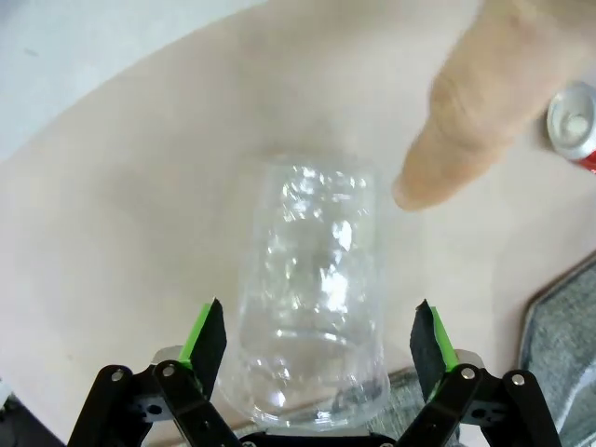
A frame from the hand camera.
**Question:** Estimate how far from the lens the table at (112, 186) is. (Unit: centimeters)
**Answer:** 16.8 cm

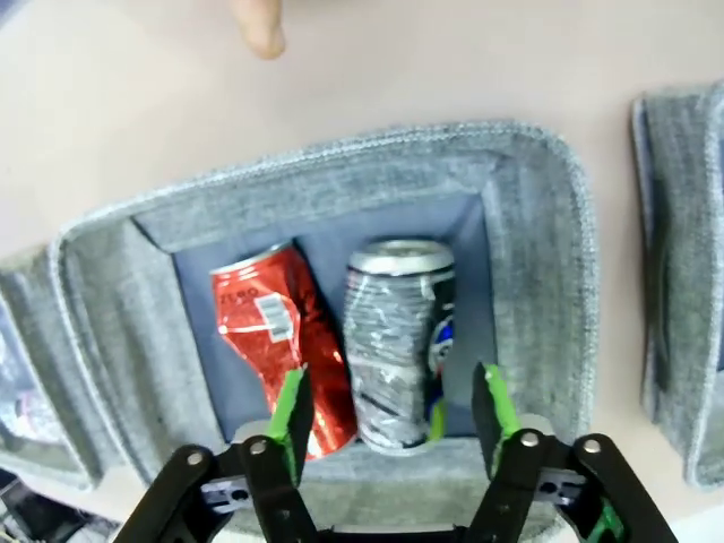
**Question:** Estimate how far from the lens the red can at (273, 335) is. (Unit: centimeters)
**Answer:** 22.1 cm

